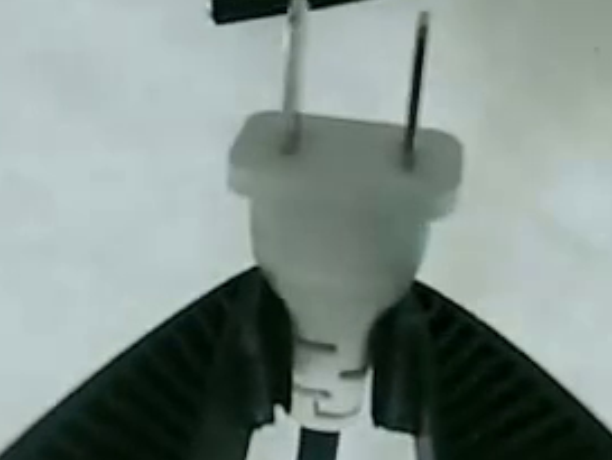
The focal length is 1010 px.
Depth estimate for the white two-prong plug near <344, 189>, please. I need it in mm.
Close to 118 millimetres.
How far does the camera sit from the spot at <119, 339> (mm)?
Around 188 millimetres.
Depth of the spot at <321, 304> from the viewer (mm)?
Close to 126 millimetres.
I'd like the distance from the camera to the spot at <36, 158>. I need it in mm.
I'd say 172 millimetres.
